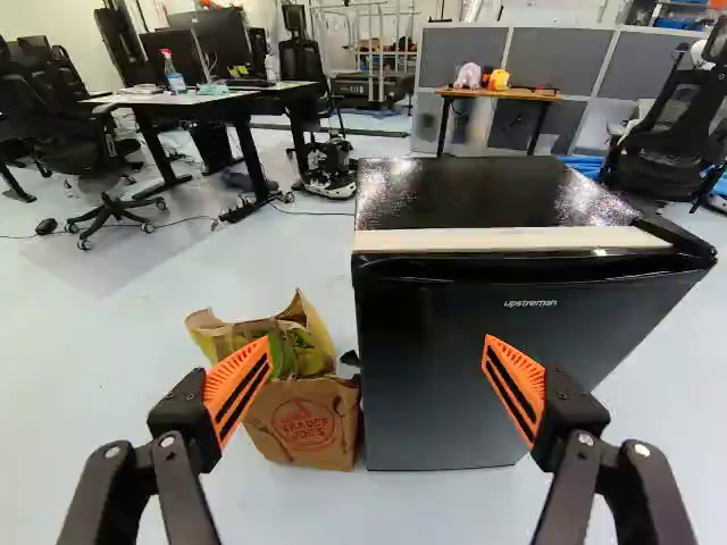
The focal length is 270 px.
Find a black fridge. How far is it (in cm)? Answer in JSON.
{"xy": [511, 249], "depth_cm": 33.3}
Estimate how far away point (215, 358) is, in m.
0.957
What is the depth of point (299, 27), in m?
1.891
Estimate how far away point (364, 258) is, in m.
0.321
